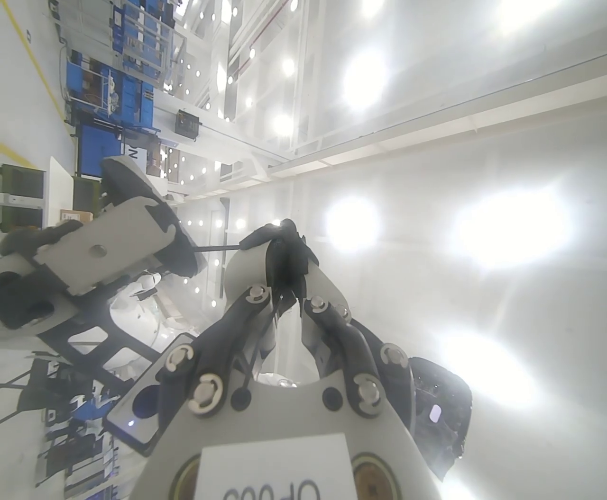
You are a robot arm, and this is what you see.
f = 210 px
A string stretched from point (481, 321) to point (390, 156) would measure 5.9 feet.
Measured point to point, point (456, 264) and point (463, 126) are 3.7 feet apart.
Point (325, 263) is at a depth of 10.1 feet.
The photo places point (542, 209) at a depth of 4.6 feet.
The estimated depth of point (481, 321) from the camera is 5.7 feet.
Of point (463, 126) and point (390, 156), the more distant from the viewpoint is point (390, 156).
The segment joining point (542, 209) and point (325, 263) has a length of 6.9 feet.
